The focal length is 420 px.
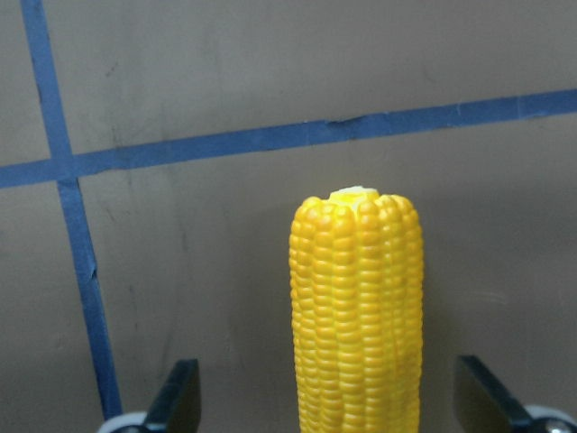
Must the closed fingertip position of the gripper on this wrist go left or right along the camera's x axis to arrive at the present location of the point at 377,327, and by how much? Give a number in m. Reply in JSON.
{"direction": "right", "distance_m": 0.018}

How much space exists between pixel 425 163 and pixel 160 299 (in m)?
0.136

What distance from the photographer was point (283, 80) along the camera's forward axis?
0.595ft

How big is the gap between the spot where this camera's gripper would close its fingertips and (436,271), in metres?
0.069

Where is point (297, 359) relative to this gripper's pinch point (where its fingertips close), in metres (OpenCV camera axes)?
(-0.010, -0.002, 0.004)

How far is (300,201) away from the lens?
0.616 feet

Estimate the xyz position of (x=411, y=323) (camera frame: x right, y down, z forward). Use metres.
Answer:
(0.044, 0.040, 0.155)

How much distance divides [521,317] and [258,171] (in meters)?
0.136

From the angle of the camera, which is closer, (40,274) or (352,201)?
(352,201)

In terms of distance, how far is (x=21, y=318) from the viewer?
202 mm

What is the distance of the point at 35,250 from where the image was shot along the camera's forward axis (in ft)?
0.646

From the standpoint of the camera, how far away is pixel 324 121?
183 millimetres

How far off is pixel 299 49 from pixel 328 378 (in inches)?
5.28

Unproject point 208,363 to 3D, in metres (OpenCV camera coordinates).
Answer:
(-0.040, 0.071, 0.200)

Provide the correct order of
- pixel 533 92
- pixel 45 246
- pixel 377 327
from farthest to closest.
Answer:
pixel 45 246 > pixel 533 92 > pixel 377 327

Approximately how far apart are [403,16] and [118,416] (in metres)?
0.228

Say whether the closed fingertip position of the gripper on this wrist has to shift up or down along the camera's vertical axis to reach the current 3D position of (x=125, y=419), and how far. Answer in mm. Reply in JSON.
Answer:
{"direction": "down", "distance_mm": 42}

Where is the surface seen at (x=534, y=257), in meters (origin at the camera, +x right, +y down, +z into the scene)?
(0.108, 0.019, 0.185)

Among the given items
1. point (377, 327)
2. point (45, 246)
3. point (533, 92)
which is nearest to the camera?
point (377, 327)

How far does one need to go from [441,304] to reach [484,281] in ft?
0.071

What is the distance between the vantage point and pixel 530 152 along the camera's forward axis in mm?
180

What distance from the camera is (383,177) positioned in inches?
7.26

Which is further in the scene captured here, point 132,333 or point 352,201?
point 132,333

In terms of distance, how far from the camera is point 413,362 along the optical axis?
0.157 meters

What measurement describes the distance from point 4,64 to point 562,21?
0.797 ft

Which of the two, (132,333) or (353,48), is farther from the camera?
(132,333)

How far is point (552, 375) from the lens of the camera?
0.628 ft
